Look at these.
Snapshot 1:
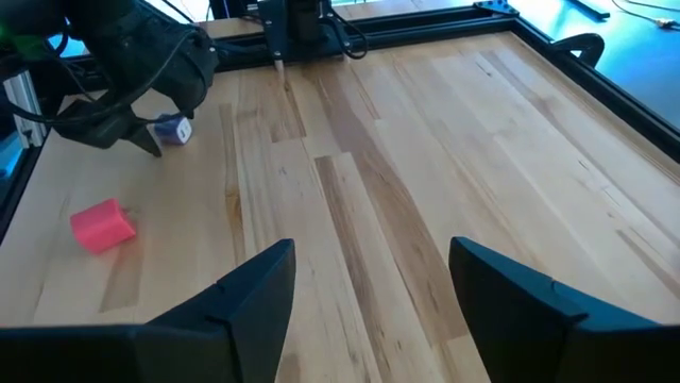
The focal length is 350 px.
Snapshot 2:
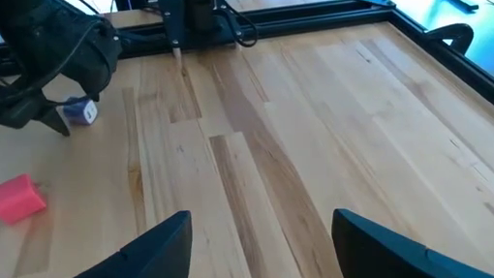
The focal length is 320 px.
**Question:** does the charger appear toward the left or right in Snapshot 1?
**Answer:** left

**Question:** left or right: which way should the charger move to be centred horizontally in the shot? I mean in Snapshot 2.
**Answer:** right

